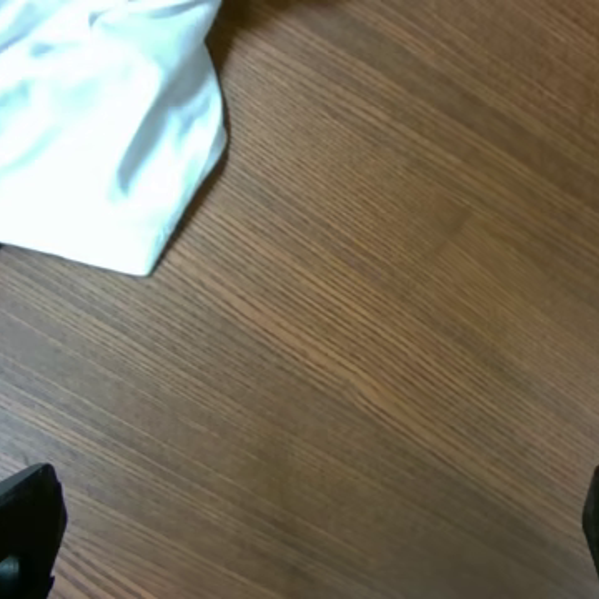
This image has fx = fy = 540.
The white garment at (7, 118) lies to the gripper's left.
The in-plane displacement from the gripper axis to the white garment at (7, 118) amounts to 0.114 metres to the left and 0.046 metres up.
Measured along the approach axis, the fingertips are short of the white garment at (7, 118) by 0.129 metres.
